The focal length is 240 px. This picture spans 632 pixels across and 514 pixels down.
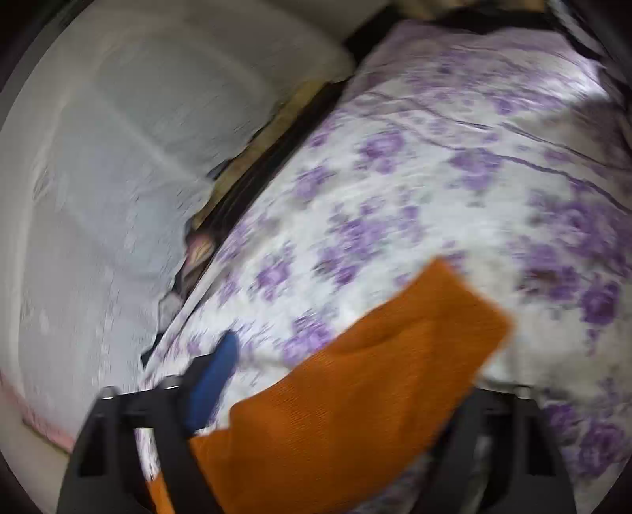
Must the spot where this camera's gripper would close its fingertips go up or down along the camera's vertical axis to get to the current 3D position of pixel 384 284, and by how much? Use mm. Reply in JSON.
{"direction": "up", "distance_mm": 29}

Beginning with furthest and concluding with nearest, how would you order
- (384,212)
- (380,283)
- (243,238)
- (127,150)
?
(127,150), (243,238), (384,212), (380,283)

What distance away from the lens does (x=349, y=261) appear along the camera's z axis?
0.510ft

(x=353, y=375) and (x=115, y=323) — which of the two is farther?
(x=115, y=323)

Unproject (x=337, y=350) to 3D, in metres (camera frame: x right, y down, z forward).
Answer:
(0.010, 0.041, 0.118)

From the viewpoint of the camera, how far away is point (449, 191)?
11.9 cm

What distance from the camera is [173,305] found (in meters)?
0.535

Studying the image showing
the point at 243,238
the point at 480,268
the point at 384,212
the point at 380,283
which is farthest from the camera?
the point at 243,238

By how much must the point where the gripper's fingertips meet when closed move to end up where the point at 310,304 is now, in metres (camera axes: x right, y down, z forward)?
(-0.006, -0.013, 0.031)

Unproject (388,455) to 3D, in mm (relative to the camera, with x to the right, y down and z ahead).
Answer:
(26, 68, 67)

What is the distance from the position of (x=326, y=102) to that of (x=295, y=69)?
0.379 feet

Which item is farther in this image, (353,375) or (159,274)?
(159,274)

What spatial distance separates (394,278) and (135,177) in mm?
543

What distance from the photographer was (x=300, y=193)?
0.232 m

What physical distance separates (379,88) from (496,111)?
0.152m

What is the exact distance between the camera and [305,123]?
0.469 m

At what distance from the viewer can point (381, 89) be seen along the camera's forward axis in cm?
21.0

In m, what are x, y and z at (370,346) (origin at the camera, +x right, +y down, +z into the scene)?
(0.024, 0.035, 0.106)

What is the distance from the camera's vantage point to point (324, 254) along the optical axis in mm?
180

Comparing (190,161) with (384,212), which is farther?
(190,161)

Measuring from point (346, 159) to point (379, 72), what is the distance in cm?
16.3

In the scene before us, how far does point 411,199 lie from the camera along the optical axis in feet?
0.461

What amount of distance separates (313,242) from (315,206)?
40 mm

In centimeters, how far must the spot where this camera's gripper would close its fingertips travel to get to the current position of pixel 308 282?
5.4

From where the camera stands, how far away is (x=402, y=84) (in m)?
0.192

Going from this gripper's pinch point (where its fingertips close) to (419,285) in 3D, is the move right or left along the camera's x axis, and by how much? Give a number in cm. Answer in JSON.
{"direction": "right", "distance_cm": 4.5}

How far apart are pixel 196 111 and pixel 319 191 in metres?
0.400
